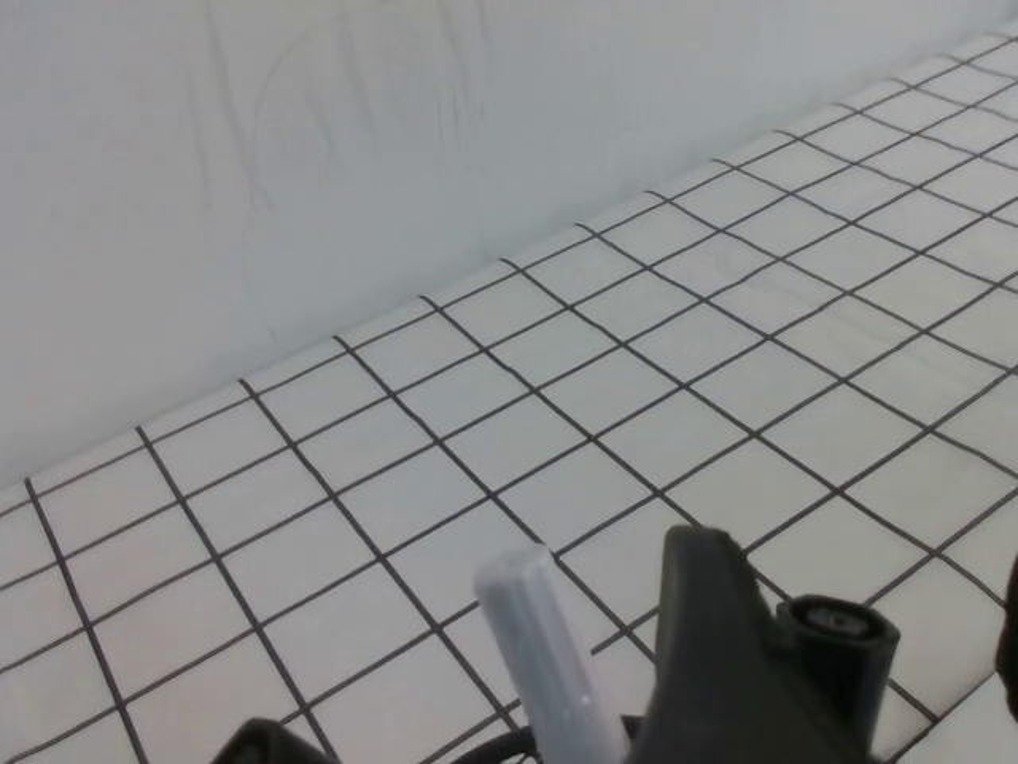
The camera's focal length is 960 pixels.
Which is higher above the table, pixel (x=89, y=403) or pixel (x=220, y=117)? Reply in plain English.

It's pixel (x=220, y=117).

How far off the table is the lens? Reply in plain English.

The camera is at 10.2 in.

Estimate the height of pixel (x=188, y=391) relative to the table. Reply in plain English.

It's 0.0 in up.

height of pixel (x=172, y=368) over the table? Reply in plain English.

Its height is 0.7 in.

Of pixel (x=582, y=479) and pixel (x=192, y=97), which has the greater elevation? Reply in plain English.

Pixel (x=192, y=97) is higher.

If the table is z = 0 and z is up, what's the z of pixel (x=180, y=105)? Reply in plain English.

Its height is 4.9 in.

